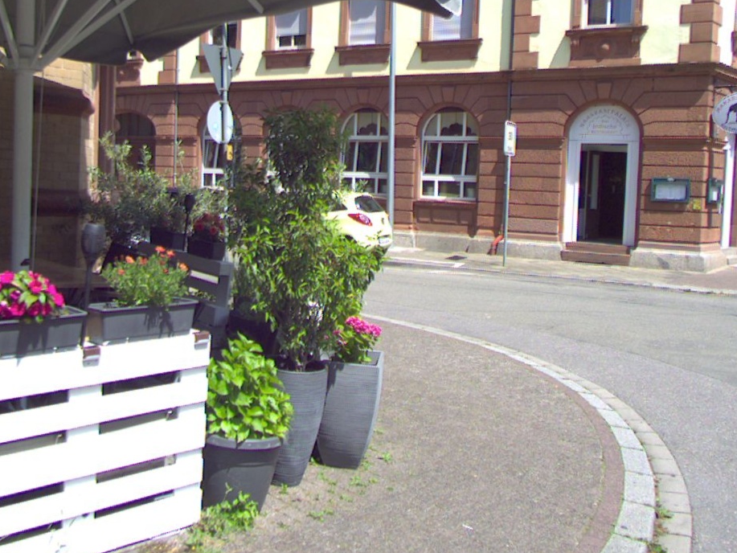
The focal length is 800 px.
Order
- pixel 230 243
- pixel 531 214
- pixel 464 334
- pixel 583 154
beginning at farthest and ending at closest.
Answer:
pixel 583 154 → pixel 531 214 → pixel 464 334 → pixel 230 243

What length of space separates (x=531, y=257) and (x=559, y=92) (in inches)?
145

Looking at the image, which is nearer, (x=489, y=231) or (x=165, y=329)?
(x=165, y=329)

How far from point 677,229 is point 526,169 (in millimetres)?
3339

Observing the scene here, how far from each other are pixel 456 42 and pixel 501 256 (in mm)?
5197

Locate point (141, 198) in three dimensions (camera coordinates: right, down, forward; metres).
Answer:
(-1.95, -0.64, 6.64)

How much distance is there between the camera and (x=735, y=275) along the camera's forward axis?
655 inches

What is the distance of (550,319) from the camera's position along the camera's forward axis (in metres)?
10.3

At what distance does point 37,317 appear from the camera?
4.35 meters

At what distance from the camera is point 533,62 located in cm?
1872

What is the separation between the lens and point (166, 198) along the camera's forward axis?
23.7 ft

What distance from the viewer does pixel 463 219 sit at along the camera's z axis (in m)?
20.1

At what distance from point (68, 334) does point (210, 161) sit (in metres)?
19.8

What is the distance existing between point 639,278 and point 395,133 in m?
6.85

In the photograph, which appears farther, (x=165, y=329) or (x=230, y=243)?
(x=165, y=329)

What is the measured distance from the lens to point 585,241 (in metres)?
18.8

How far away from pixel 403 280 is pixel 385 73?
8.28m

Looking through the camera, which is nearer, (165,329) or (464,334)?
(165,329)

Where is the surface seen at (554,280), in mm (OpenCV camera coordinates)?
(3276, 43, 14920)

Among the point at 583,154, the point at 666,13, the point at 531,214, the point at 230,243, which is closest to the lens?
the point at 230,243

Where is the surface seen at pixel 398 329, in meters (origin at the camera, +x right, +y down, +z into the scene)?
(0.31, 0.56, 9.17)

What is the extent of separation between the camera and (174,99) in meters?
23.1

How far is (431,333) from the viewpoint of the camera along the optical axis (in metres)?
9.06
